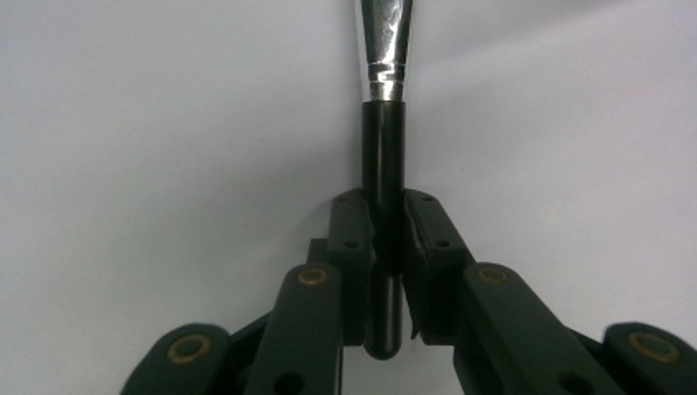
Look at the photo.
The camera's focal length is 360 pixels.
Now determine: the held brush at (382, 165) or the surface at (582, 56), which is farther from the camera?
surface at (582, 56)
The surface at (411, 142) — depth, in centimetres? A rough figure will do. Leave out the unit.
11
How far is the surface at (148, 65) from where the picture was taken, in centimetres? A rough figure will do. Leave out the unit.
9
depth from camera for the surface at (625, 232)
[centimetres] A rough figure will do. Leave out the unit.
13
